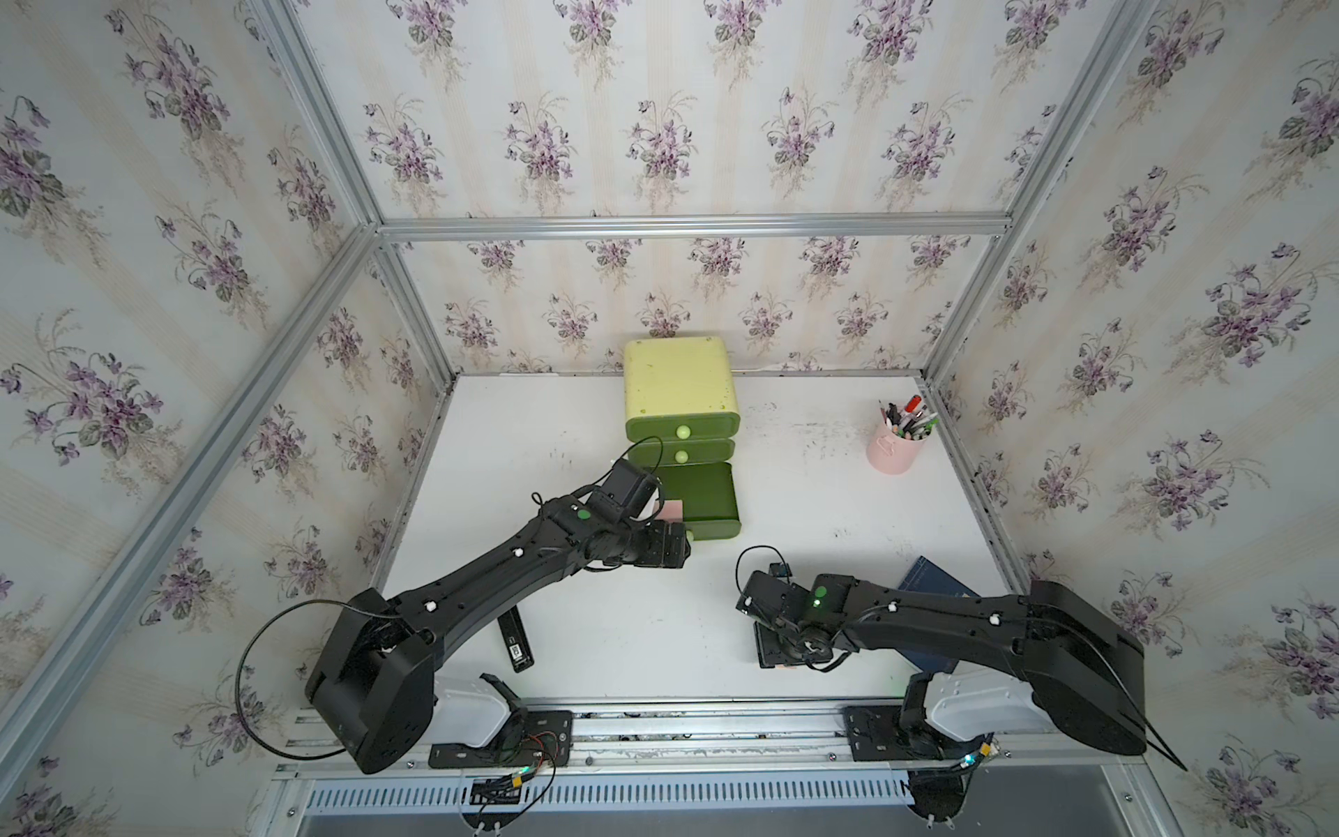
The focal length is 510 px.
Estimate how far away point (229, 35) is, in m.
0.677
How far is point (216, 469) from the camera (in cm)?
59.8
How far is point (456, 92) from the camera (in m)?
0.812
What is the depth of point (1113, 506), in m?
0.805
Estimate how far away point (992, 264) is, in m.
1.028
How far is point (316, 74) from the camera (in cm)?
76.6
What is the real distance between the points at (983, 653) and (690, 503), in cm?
56.7
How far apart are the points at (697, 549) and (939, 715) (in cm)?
43.9
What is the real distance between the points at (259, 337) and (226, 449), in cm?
19.1
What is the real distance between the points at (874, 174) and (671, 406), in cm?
56.7
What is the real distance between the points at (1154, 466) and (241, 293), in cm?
130.5
